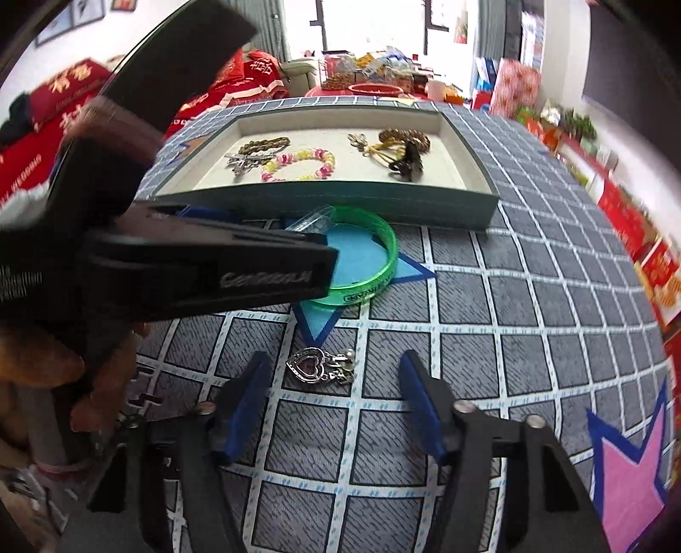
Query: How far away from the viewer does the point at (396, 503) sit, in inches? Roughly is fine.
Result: 3 in
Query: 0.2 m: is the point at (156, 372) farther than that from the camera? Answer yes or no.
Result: no
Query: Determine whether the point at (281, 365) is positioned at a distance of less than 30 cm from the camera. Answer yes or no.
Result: yes
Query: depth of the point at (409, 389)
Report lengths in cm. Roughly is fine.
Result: 10 cm
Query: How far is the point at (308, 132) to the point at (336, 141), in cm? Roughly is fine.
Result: 5 cm
